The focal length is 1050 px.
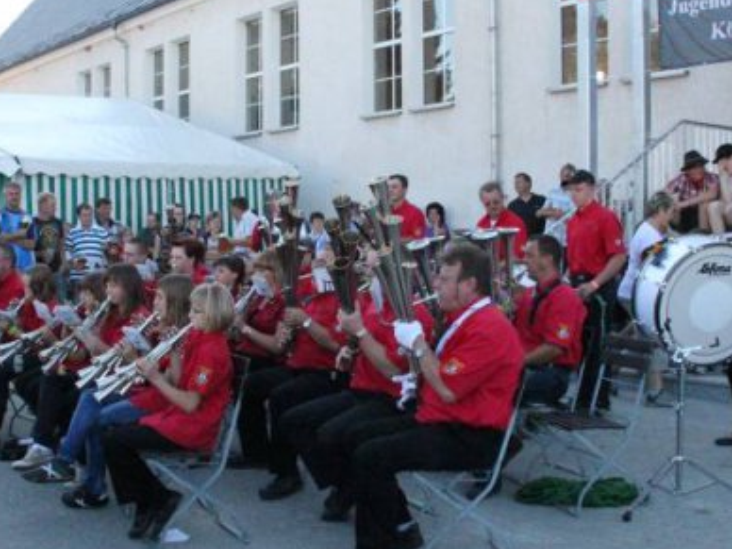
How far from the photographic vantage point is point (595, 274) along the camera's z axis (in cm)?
862

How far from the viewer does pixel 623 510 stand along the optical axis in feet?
19.7

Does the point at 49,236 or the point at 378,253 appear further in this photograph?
the point at 49,236

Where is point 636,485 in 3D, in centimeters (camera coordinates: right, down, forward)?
(159, 125, 628)

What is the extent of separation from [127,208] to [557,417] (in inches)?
480

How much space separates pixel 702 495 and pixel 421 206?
11.1 metres

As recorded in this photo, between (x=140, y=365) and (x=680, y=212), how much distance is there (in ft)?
25.0

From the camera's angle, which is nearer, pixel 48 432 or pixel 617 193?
pixel 48 432

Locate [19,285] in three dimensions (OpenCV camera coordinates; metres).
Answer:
(-2.69, 0.09, 8.06)

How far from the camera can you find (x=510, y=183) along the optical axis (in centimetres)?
1574

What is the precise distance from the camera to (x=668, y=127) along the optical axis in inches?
531

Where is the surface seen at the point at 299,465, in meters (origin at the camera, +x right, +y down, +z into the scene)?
(-0.45, 1.27, 6.97)

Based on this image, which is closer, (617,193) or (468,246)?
(468,246)

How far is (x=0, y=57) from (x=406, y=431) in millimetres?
32215

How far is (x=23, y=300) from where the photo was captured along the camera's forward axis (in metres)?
7.70

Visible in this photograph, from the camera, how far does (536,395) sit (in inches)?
244

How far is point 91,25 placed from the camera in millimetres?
27387

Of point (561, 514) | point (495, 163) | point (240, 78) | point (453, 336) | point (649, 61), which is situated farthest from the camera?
point (240, 78)

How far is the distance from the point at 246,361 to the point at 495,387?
1500 mm

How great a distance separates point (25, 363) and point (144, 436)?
9.07ft

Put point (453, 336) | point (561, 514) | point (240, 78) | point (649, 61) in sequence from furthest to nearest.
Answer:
point (240, 78) → point (649, 61) → point (561, 514) → point (453, 336)

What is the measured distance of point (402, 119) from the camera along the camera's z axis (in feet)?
57.9

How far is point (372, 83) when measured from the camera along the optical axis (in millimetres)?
18481
